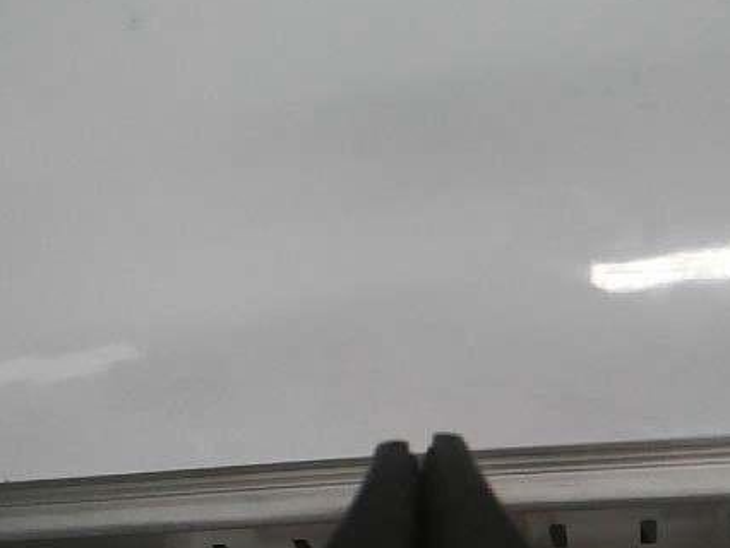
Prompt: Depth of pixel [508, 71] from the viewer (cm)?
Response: Roughly 26.1 centimeters.

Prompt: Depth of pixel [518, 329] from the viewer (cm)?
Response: Roughly 26.8 centimeters.

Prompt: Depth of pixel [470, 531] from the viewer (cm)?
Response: Roughly 8.7 centimeters.

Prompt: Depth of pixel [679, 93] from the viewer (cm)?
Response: Roughly 25.0 centimeters.

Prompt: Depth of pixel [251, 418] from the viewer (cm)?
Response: Roughly 29.2 centimeters.

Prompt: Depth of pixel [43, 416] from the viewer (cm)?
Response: Roughly 30.8 centimeters.

